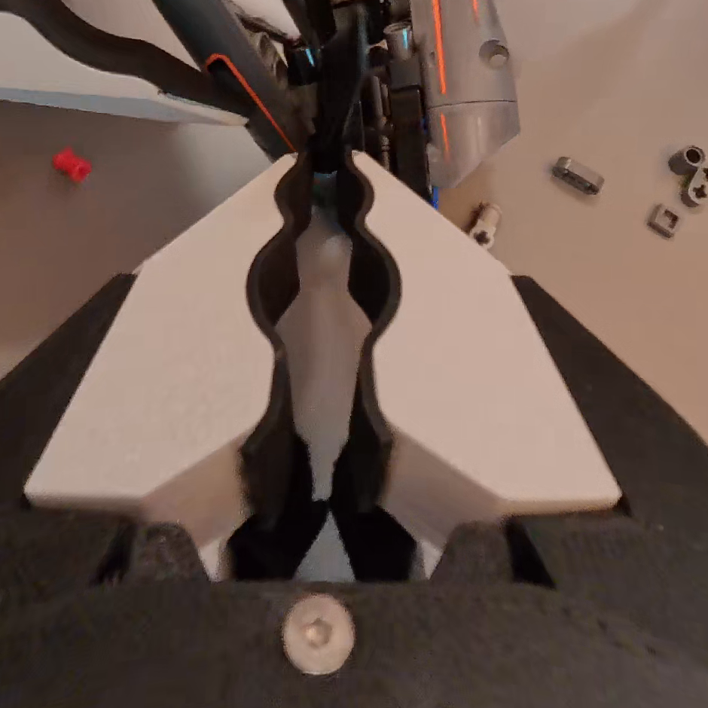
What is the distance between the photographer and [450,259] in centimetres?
9.8

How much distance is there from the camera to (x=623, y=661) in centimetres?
5.6

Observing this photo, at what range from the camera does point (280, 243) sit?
0.099m

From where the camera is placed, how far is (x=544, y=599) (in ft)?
0.194

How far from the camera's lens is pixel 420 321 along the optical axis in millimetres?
88

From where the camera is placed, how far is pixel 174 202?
173 mm

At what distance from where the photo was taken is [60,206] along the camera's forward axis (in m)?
0.169

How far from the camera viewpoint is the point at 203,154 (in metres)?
0.175

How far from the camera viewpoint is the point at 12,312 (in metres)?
0.166
